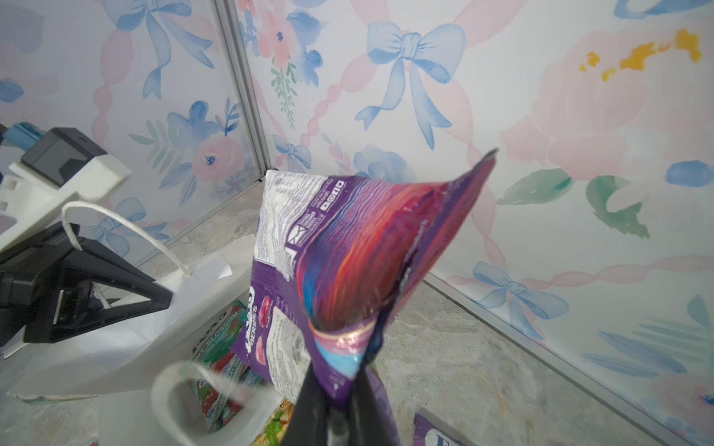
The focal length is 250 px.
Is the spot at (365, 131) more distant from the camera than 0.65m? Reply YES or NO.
NO
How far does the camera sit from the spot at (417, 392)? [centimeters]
41.2cm
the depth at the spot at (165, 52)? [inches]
18.8in
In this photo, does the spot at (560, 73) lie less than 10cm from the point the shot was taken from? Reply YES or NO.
NO
